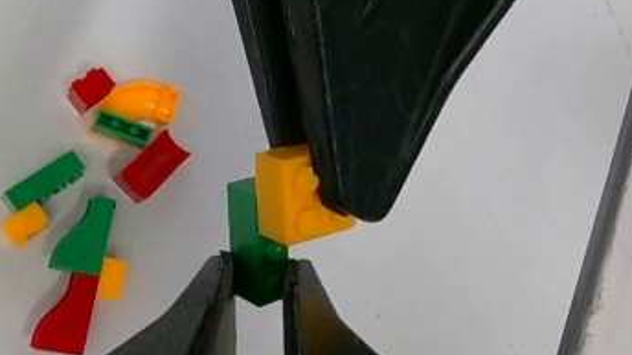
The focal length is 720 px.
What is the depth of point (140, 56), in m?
0.325
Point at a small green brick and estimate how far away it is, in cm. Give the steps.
Pixel: (45, 183)
Opposite edges: (9, 207), (81, 160)
Apparent size = √((81 - 9)² + (207 - 160)²) = 86 px
True size ≈ 3.3 cm
Depth = focal length · true size / apparent size = 720 · 3.3 / 86 = 27.6 cm
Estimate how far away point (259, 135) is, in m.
0.345
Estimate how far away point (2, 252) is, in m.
0.288
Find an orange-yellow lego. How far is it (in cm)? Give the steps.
Pixel: (294, 217)
Opposite edges: (286, 148), (311, 240)
Apparent size = √((311 - 286)² + (240 - 148)²) = 95 px
True size ≈ 1.7 cm
Depth = focal length · true size / apparent size = 720 · 1.7 / 95 = 12.9 cm
